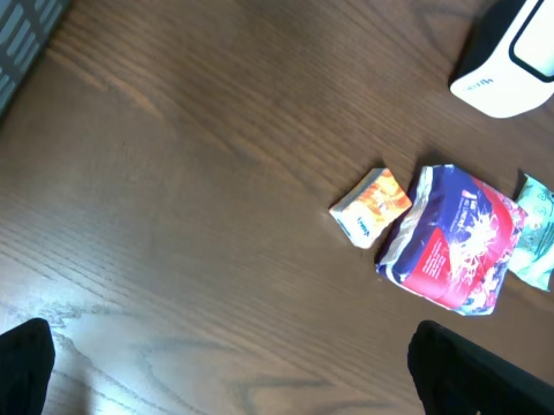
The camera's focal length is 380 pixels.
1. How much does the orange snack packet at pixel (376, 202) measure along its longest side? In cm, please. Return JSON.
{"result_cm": 7}
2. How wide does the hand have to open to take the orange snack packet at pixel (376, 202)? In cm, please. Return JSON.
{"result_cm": 5}
